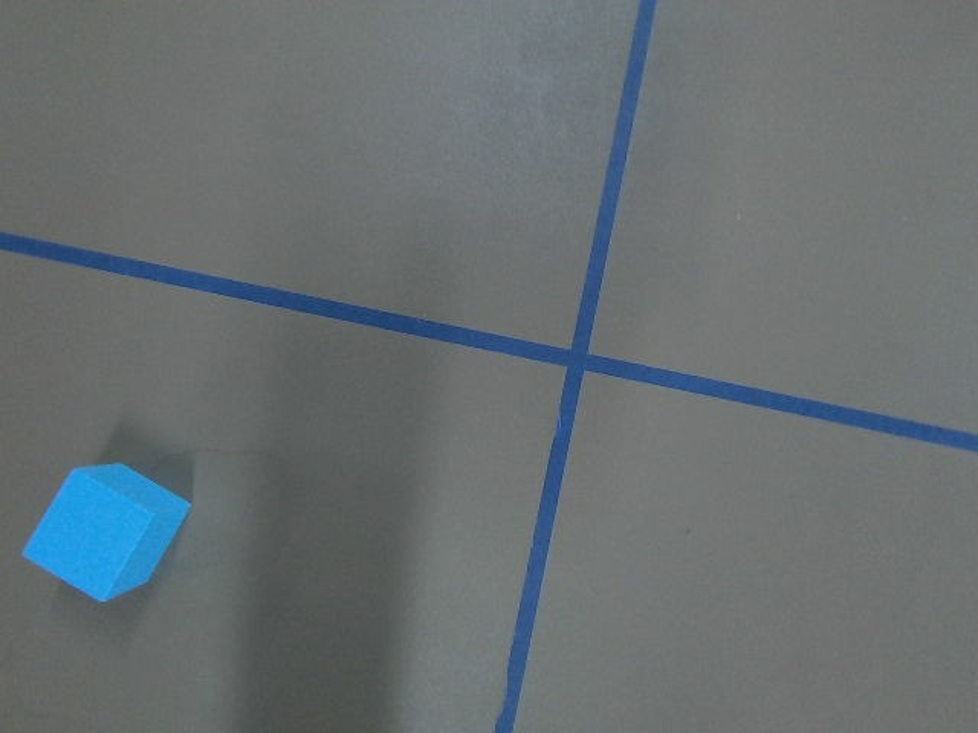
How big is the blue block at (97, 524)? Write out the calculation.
True size ≈ 6.1 cm
Edges: (55, 499), (158, 560)
Apparent size = √((158 − 55)² + (560 − 499)²) = 120 px
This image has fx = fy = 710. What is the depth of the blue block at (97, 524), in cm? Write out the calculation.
Distance from the camera = focal length × true size ÷ apparent size = 710 × 6.1 ÷ 120 = 36.1 cm
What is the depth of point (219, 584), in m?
0.400
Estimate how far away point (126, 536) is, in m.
0.351
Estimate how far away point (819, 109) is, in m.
0.422
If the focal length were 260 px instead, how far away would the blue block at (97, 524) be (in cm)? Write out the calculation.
Distance from the camera = focal length × true size ÷ apparent size = 260 × 6.1 ÷ 120 = 13.2 cm
